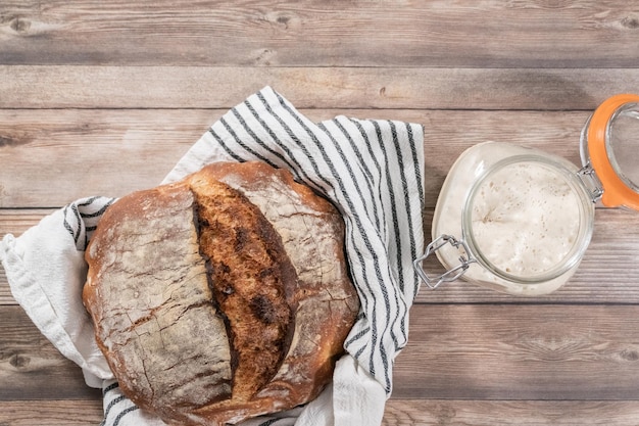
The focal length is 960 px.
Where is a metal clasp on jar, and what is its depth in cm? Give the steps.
Location: (449, 273)
Opposite edges: (420, 277), (468, 246)
Apparent span = √((468 − 420)² + (277 − 246)²) = 57 px
Physical span ≈ 4.4 cm
Distance = focal length × physical span / apparent span = 960 × 4.4 / 57 = 74.1 cm
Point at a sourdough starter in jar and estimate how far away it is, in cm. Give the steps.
Location: (514, 218)
Opposite edges: (451, 169), (576, 265)
Apparent span = √((576 − 451)² + (265 − 169)²) = 158 px
Physical span ≈ 11.7 cm
Distance = focal length × physical span / apparent span = 960 × 11.7 / 158 = 71.1 cm
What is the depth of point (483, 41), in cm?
82.2
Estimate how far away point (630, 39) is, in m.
0.828
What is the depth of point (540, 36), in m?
0.824
